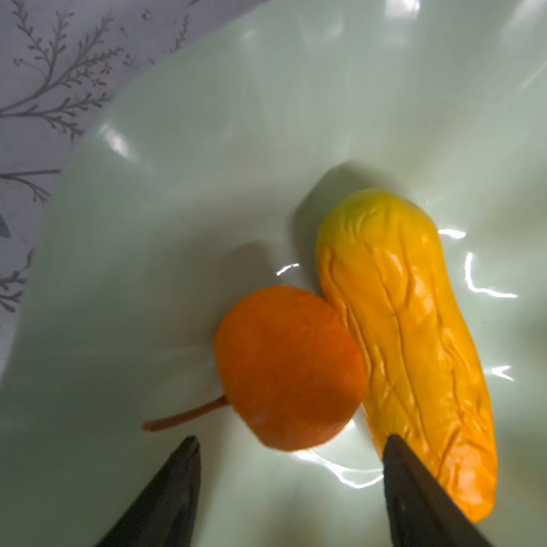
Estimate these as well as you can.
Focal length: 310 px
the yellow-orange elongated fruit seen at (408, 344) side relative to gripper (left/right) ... right
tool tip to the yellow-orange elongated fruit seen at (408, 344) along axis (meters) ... 0.019
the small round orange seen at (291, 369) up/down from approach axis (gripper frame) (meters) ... up: 0.025
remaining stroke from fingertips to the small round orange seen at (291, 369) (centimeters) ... 0.8
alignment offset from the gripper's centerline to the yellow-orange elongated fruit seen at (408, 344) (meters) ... right: 0.039; up: 0.024
